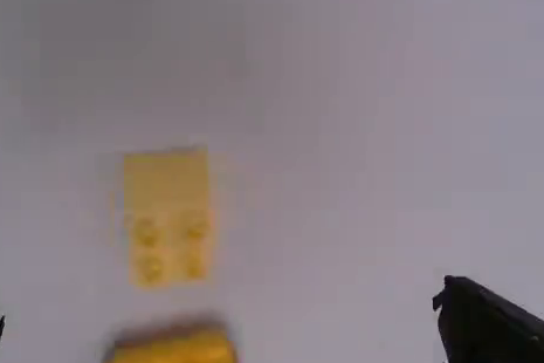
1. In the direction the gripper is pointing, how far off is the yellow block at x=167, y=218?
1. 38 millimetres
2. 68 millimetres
2.
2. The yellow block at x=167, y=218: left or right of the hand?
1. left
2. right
1.
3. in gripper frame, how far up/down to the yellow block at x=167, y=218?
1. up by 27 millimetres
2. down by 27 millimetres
2.
